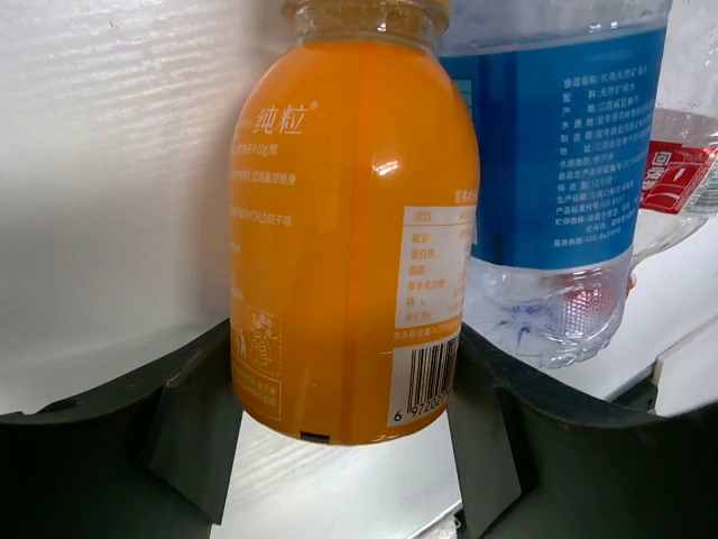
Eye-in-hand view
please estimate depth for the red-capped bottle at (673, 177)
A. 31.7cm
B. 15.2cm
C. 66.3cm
B
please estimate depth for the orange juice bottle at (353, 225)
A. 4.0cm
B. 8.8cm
B
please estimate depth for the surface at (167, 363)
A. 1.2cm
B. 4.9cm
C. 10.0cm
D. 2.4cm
C
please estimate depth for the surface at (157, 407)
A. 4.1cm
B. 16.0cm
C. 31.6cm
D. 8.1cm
D
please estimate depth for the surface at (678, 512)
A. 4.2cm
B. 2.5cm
A
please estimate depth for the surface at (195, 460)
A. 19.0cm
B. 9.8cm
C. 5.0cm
B
